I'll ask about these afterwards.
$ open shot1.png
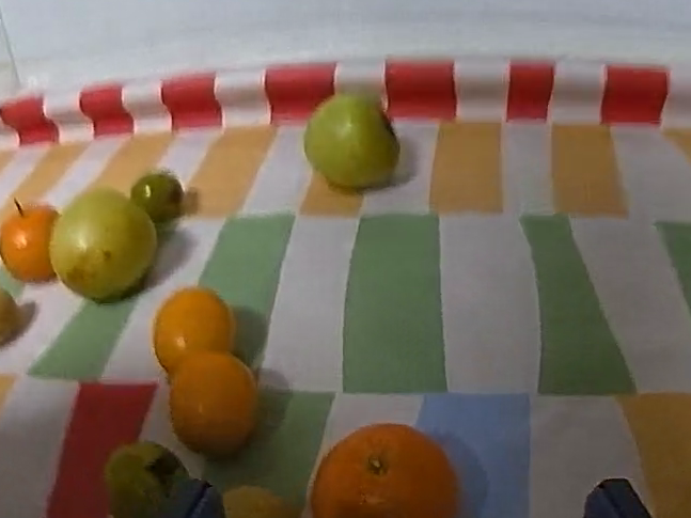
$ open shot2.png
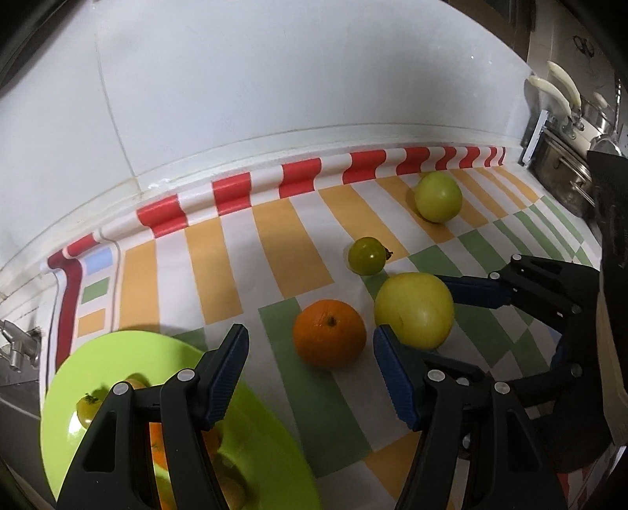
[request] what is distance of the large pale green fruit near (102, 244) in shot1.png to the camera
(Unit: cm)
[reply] 25.9cm
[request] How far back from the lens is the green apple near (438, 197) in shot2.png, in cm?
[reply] 19.2cm
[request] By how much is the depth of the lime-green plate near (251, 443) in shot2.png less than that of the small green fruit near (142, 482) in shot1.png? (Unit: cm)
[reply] 8.7cm
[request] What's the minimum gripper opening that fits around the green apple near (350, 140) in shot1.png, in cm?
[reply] 4.8cm
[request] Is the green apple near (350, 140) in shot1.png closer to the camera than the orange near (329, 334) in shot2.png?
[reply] no
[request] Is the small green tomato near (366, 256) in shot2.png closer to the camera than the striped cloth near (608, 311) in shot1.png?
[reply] yes
